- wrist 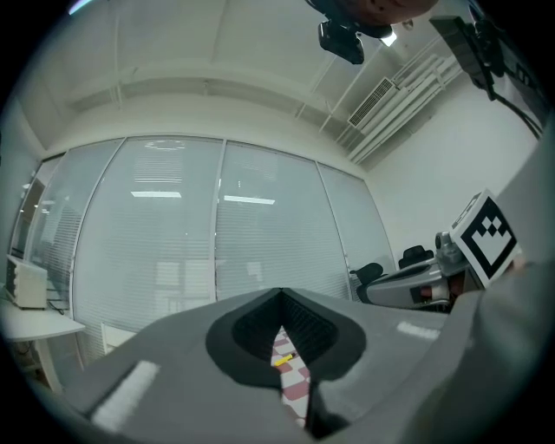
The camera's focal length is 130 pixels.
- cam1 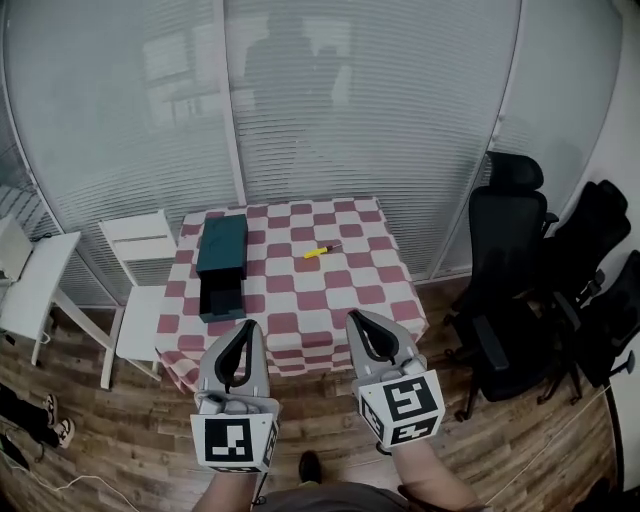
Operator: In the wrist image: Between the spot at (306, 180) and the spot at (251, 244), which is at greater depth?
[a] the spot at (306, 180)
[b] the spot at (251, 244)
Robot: a
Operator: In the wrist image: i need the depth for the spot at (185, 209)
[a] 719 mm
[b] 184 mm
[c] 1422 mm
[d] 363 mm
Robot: a
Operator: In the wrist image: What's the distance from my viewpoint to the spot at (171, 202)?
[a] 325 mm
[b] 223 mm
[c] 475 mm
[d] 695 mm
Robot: d
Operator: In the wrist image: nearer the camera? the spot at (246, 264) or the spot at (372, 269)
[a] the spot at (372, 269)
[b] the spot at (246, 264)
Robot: b
